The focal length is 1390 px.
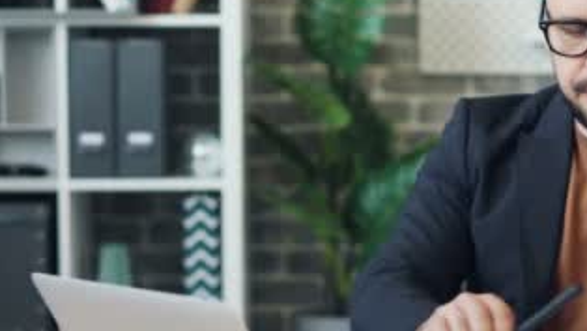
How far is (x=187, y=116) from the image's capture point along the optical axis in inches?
154

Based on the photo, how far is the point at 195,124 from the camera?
154 inches

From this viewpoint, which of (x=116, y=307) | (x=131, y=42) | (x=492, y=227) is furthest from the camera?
(x=131, y=42)

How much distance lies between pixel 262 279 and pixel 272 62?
0.62 m

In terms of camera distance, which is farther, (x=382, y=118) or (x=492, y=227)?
(x=382, y=118)

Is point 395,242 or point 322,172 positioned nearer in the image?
point 395,242

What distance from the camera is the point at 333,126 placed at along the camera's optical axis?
3.54 metres

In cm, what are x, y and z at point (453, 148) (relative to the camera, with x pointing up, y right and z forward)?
(3, 24, 207)

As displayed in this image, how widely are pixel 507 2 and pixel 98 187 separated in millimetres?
1241

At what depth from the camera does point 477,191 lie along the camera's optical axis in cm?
202

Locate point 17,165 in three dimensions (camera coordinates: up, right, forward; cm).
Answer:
(0, -75, 379)

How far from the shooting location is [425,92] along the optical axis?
12.8 ft

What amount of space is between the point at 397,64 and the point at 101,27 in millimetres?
827

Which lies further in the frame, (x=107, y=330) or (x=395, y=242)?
(x=395, y=242)

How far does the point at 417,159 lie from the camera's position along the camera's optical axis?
357 centimetres

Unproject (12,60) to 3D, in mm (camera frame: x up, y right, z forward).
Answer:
(285, -766, 3828)

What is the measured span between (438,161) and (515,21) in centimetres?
187

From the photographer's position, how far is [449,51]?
3.88 metres

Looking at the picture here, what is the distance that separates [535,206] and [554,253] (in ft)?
0.24

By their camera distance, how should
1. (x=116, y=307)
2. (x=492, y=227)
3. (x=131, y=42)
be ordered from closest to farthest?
(x=116, y=307)
(x=492, y=227)
(x=131, y=42)

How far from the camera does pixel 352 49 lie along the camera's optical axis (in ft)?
11.9

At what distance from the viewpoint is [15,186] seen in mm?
3613

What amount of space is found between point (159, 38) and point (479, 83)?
900 mm
